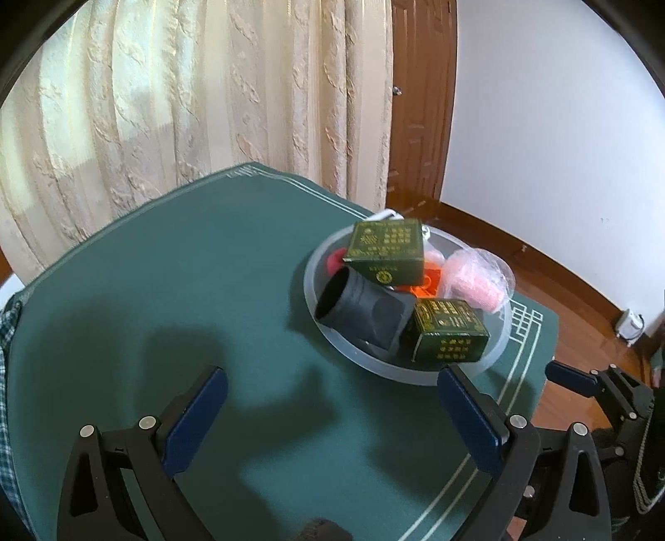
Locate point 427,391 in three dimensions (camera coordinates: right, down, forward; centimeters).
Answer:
(8.2, 8.6, 20.3)

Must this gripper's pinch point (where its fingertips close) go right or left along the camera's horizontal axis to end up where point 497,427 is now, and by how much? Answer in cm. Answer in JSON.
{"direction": "right", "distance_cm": 5.3}

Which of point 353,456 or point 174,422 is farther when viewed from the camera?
point 353,456

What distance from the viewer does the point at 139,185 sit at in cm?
43.6

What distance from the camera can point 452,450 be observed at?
0.534 ft

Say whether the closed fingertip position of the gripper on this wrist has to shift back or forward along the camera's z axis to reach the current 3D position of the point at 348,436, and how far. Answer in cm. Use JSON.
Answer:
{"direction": "forward", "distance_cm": 4.7}

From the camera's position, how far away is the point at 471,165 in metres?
1.448

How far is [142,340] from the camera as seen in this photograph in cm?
22.6

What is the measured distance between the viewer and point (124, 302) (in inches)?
10.31

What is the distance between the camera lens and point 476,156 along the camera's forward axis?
1.376 m

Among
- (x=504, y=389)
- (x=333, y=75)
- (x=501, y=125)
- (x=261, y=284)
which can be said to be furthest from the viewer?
(x=501, y=125)

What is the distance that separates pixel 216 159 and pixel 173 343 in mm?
537

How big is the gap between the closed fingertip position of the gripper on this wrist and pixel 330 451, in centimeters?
9.4

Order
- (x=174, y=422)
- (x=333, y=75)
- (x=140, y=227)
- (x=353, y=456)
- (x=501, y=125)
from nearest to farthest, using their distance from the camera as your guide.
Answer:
(x=174, y=422) < (x=353, y=456) < (x=140, y=227) < (x=333, y=75) < (x=501, y=125)

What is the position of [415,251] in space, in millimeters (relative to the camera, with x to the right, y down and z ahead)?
(64, -32, 194)

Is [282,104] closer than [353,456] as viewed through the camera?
No

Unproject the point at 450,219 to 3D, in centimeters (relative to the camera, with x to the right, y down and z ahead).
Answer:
(90.8, -57.5, 180.5)

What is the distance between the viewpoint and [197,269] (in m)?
0.310

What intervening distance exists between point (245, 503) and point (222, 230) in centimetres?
37.0

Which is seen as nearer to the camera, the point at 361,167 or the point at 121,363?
the point at 121,363

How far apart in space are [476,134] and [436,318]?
174.9 centimetres

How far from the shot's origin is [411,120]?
1.083m

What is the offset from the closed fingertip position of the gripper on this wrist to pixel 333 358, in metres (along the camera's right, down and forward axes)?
(0.000, 0.025, 0.098)

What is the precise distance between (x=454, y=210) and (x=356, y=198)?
1295mm

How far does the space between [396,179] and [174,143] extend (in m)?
1.116

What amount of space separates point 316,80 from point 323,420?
2.514ft

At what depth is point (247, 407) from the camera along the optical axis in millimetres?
192
